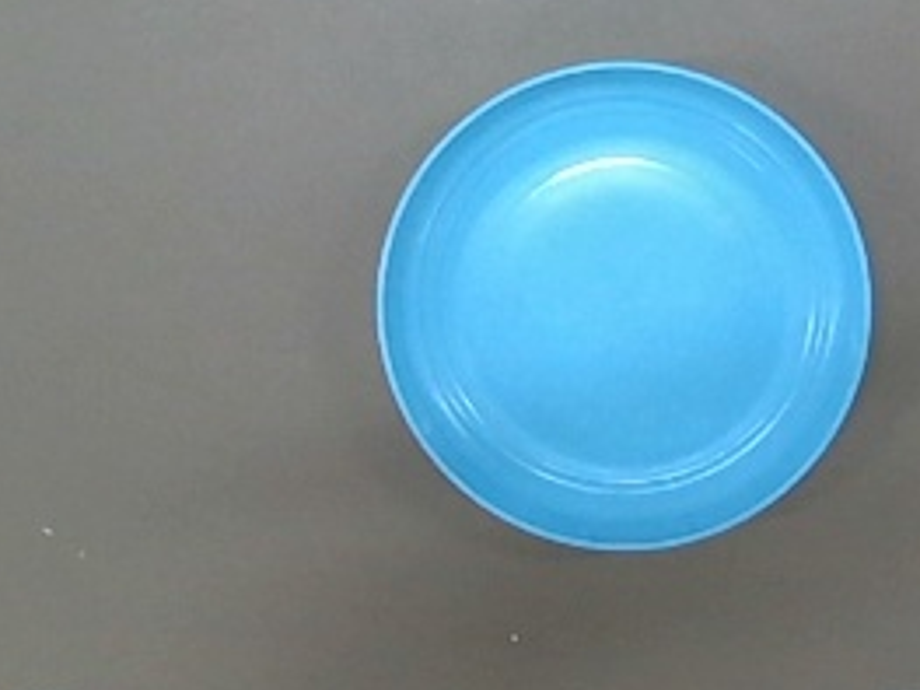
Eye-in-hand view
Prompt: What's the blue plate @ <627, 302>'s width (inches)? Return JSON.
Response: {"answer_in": 7.8}

